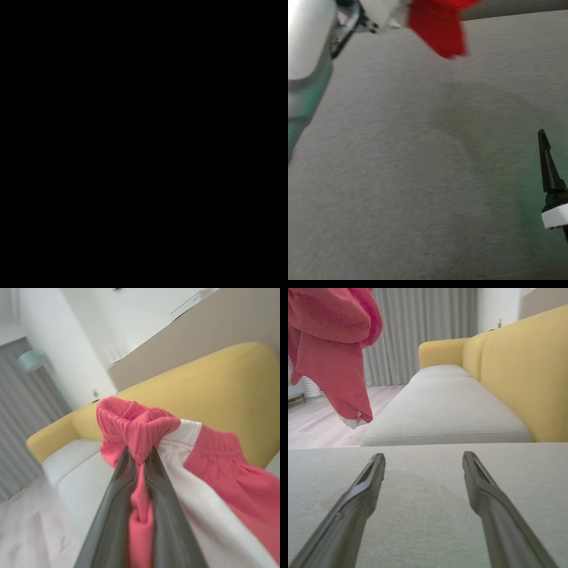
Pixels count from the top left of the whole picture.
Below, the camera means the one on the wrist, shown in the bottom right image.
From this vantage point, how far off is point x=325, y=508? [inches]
Roughly 10.0 in
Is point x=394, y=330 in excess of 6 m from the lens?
No
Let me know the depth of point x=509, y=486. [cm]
Roughly 28.1 cm
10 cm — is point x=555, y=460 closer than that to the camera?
No
